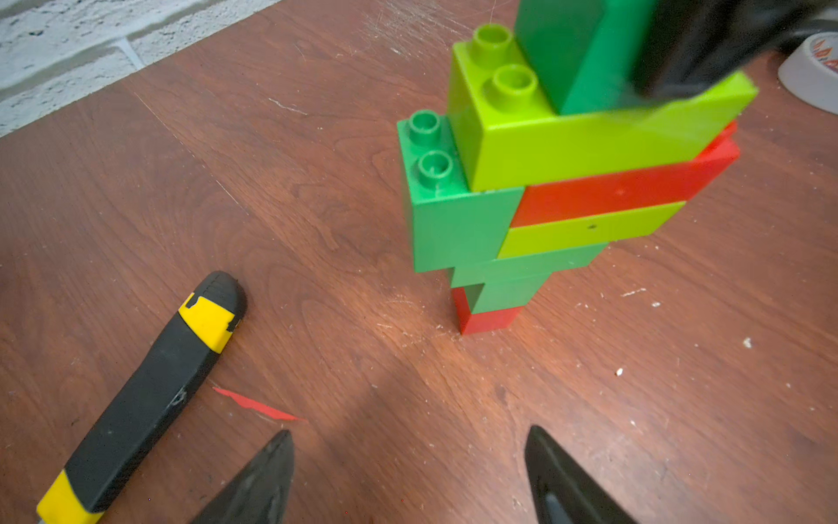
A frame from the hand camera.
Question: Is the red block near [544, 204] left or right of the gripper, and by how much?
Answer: Right by 35 millimeters.

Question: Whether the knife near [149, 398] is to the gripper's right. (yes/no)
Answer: No.

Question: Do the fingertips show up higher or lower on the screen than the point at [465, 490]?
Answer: Higher.

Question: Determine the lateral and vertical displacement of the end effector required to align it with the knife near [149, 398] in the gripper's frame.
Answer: Left by 154 millimeters, down by 52 millimeters.

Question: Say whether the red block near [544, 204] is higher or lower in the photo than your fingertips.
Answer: Higher.

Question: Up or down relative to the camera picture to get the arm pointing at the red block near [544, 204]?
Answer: Up.

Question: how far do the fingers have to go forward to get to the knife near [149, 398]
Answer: Approx. 59 millimeters.

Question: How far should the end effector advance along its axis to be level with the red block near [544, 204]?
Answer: Approx. 15 millimeters.

